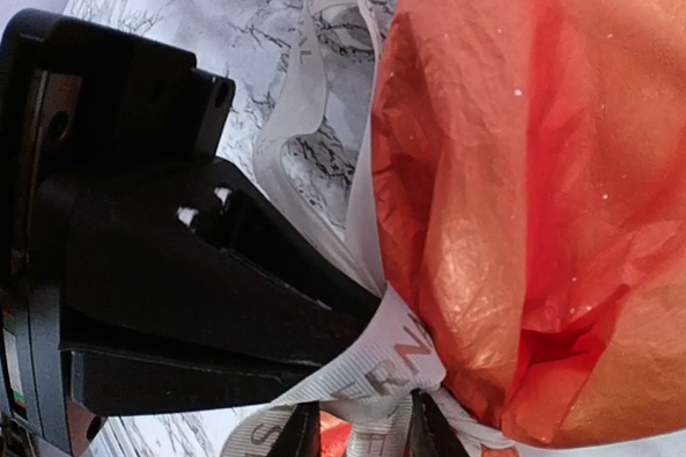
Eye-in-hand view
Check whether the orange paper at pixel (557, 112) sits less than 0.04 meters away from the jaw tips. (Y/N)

N

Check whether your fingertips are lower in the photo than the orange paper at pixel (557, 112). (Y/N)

Y

